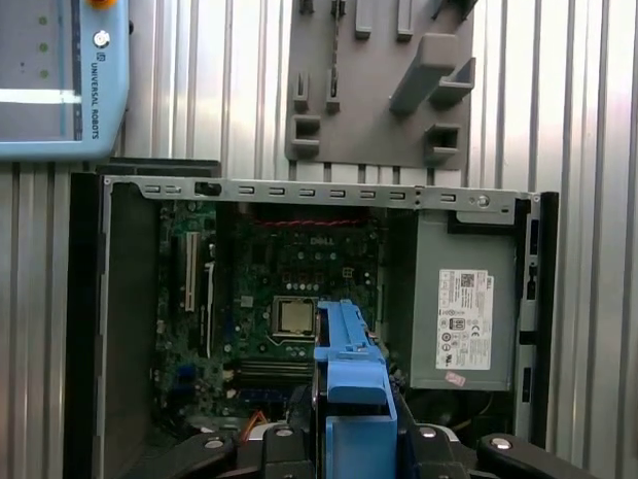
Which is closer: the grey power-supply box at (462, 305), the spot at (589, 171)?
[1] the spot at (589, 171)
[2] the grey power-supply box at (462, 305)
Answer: 2
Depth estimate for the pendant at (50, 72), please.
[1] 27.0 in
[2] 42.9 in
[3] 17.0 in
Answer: 3
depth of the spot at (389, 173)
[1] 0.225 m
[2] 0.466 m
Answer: 2
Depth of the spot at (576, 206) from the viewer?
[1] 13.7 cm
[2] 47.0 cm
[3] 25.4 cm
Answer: 2
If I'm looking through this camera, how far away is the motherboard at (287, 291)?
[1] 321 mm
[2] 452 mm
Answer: 2
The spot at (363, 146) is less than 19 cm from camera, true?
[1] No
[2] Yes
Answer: 1
